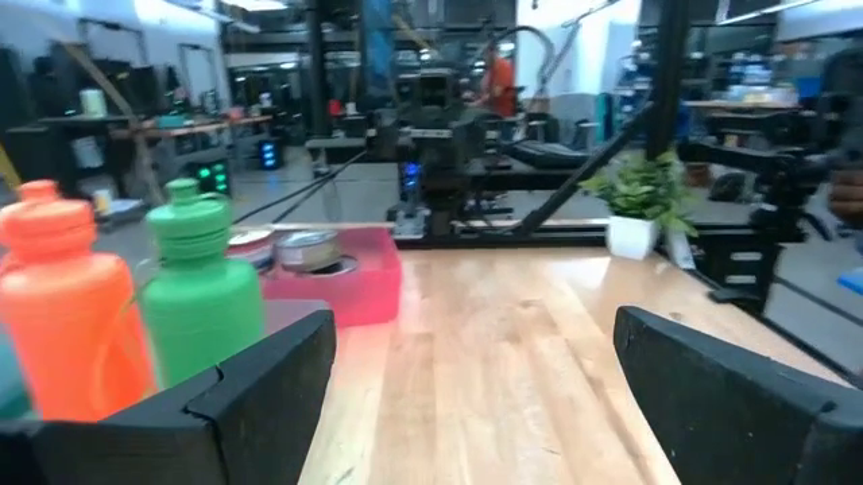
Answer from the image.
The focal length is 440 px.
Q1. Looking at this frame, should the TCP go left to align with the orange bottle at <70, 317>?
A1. yes

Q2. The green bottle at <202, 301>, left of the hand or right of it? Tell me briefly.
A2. Pretty sure it's left.

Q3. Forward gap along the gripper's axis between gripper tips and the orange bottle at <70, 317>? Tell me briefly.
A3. The orange bottle at <70, 317>: 15.4 centimetres.

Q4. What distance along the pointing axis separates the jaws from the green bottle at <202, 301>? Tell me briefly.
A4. About 14.3 centimetres along the axis.

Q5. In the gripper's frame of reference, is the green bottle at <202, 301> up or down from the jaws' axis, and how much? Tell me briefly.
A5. Move 6.7 centimetres down.

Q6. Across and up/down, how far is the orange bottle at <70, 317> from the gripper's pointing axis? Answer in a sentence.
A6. The gripper should go 25.0 centimetres to the left and 8.5 centimetres down.

